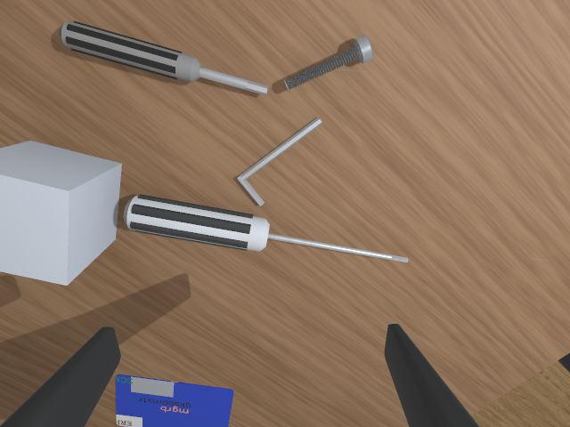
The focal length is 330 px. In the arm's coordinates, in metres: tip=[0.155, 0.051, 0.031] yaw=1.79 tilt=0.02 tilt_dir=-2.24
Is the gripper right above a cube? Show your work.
Cube: pixel (55, 210)
Where the gripper would land: (266, 227)
Gap right in the picture ≈ -0.087 m
Gap up in the picture ≈ 0.023 m
Picture right, in the arm's axes = (cos(yaw), sin(yaw)) = (cos(1.79), sin(1.79)) = (-0.217, 0.976)
Picture up, in the arm's axes = (-sin(yaw), cos(yaw)) = (-0.976, -0.217)
Move = gap right × picture right + gap up × picture up = -0.087 × (-0.217, 0.976) + 0.023 × (-0.976, -0.217) = (-0.004, -0.090) m
New position = tip + move = (0.155, 0.051) + (-0.004, -0.090) = (0.151, -0.039) m
Length of the move = √((-0.004)² + (-0.090)²) = 0.090 m
Lined up (within 0.02 m)? 0.090 ≥ 0.02, so no
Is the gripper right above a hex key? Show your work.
Hex key: pixel (272, 157)
Where the gripper would land: (266, 227)
Gap right in the picture ≈ 0.003 m
Gap up in the picture ≈ 0.036 m
Picture right, in the arm's axes = (cos(yaw), sin(yaw)) = (cos(1.79), sin(1.79)) = (-0.217, 0.976)
Picture up, in the arm's axes = (-sin(yaw), cos(yaw)) = (-0.976, -0.217)
Move = gap right × picture right + gap up × picture up = 0.003 × (-0.217, 0.976) + 0.036 × (-0.976, -0.217) = (-0.036, -0.005) m
New position = tip + move = (0.155, 0.051) + (-0.036, -0.005) = (0.119, 0.046) m
Length of the move = √((-0.036)² + (-0.005)²) = 0.036 m
Lined up (within 0.02 m)? 0.036 ≥ 0.02, so no
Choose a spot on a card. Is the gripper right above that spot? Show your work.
Card: pixel (170, 403)
Where the gripper would land: (266, 227)
Gap right in the picture ≈ -0.077 m
Gap up in the picture ≈ -0.152 m
Picture right, in the arm's axes = (cos(yaw), sin(yaw)) = (cos(1.79), sin(1.79)) = (-0.217, 0.976)
Picture up, in the arm's axes = (-sin(yaw), cos(yaw)) = (-0.976, -0.217)
Move = gap right × picture right + gap up × picture up = -0.077 × (-0.217, 0.976) + (-0.152) × (-0.976, -0.217) = (0.165, -0.042) m
New position = tip + move = (0.155, 0.051) + (0.165, -0.042) = (0.320, 0.009) m
Length of the move = √(0.165² + (-0.042)²) = 0.170 m
Lined up (within 0.02 m)? 0.170 ≥ 0.02, so no
